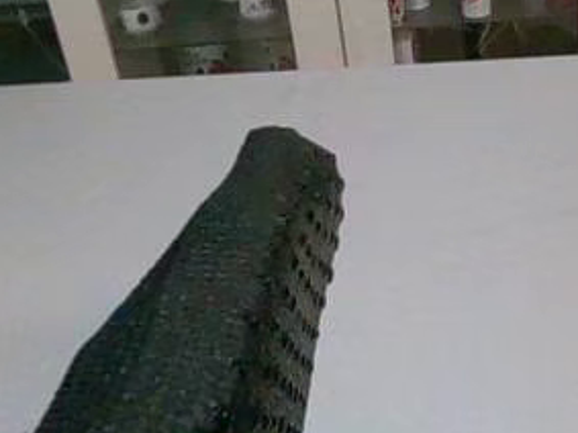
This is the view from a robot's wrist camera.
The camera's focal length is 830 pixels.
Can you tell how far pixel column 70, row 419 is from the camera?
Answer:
Its depth is about 2.6 in.
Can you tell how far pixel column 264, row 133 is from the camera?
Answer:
Its depth is about 4.0 in.
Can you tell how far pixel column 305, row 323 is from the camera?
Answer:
Its depth is about 3.5 in.
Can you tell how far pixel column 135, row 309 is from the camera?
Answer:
Its depth is about 2.8 in.
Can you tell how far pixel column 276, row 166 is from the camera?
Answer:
Its depth is about 3.6 in.
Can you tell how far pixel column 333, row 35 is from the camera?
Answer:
Its depth is about 40.5 in.
